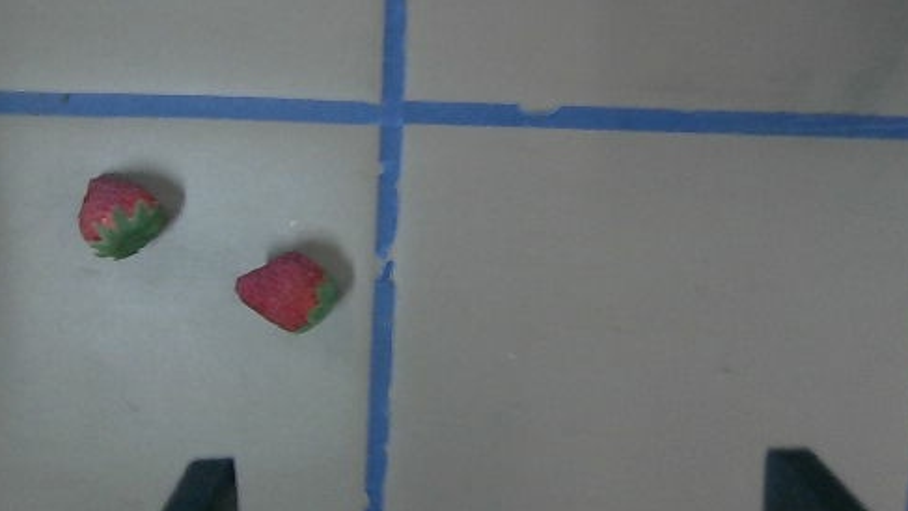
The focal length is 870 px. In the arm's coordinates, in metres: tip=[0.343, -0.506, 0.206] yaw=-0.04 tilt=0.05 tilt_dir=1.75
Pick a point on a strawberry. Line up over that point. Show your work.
Strawberry: pixel (122, 215)
Spot straight below the gripper: (468, 267)
Gap right in the image: about -0.138 m
Gap up in the image: about 0.028 m
Image right, in the arm's axes = (cos(yaw), sin(yaw)) = (cos(-0.04), sin(-0.04)) = (0.999, -0.040)
Image up, in the arm's axes = (-sin(yaw), cos(yaw)) = (0.040, 0.999)
Move = gap right * image right + gap up * image up = -0.138 * (0.999, -0.040) + 0.028 * (0.040, 0.999) = (-0.137, 0.033) m
Target = tip + move = (0.343, -0.506) + (-0.137, 0.033) = (0.206, -0.473) m
Distance to move = sqrt((-0.137)^2 + 0.033^2) = 0.141 m
Lined up already (within 0.02 m)? 0.141 >= 0.02, so no
